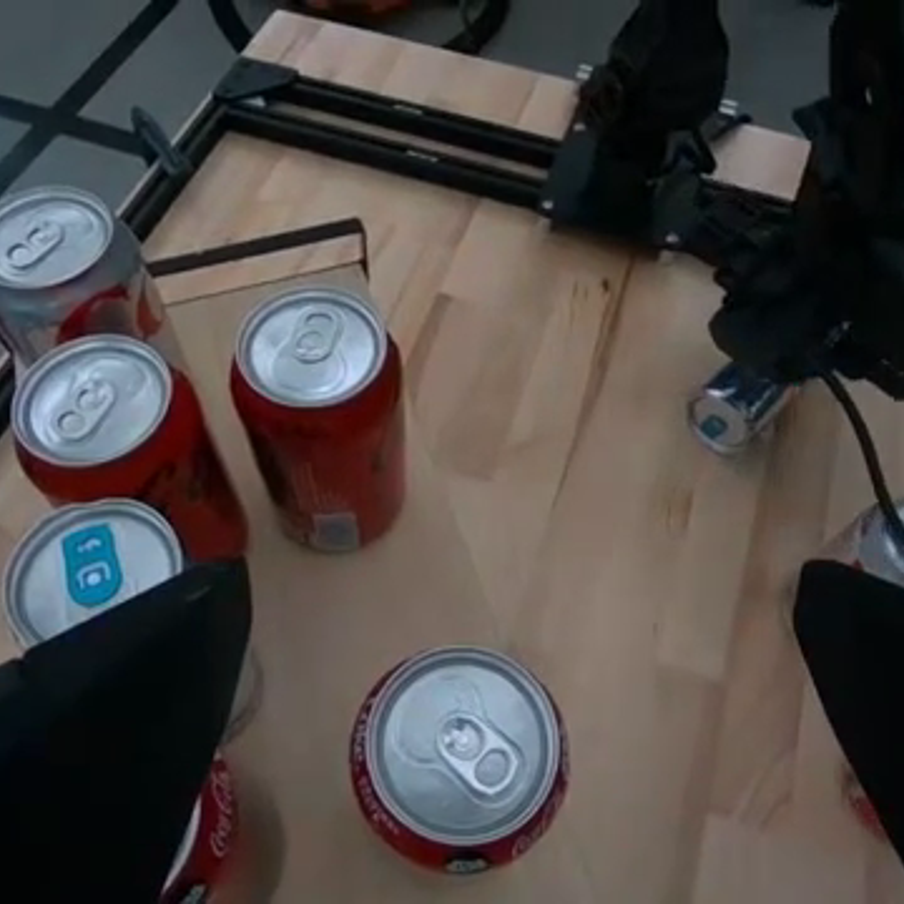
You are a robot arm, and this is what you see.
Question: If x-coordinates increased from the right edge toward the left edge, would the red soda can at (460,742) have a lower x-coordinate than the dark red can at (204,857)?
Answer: yes

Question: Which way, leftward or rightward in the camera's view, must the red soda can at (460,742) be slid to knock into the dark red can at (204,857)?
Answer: leftward

